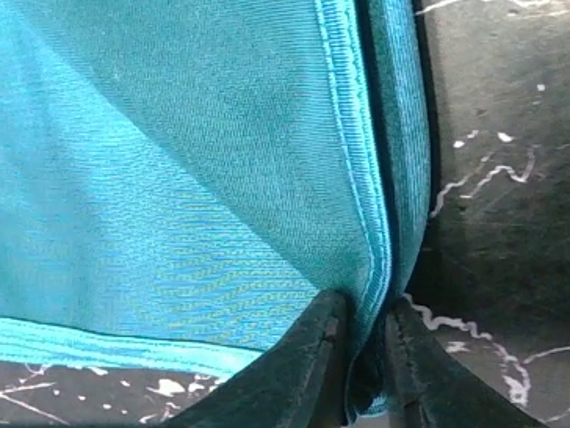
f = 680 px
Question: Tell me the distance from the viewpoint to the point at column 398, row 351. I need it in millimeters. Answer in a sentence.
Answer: Looking through the camera, the point at column 398, row 351 is about 109 millimeters away.

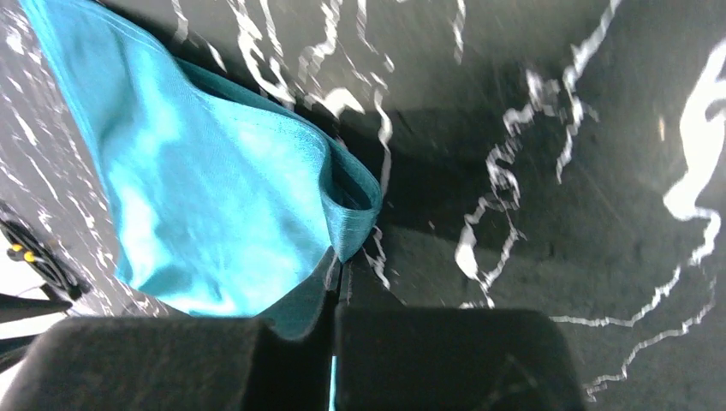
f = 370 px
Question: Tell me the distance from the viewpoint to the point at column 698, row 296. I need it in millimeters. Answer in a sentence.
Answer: Looking through the camera, the point at column 698, row 296 is about 113 millimeters away.

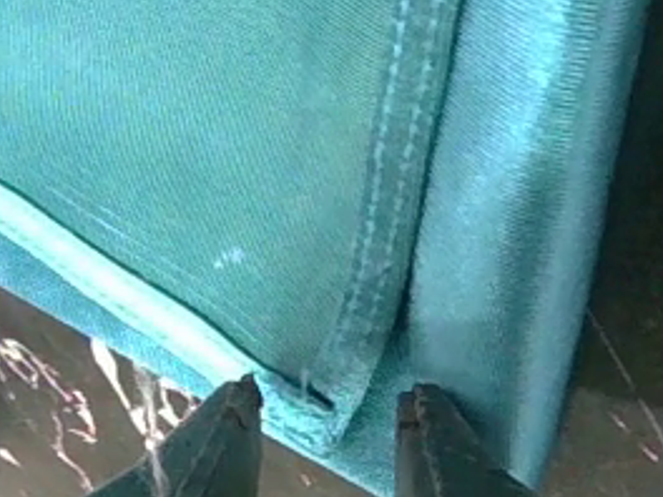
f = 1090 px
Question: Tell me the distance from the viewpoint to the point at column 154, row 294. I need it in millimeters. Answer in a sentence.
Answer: Looking through the camera, the point at column 154, row 294 is about 170 millimeters away.

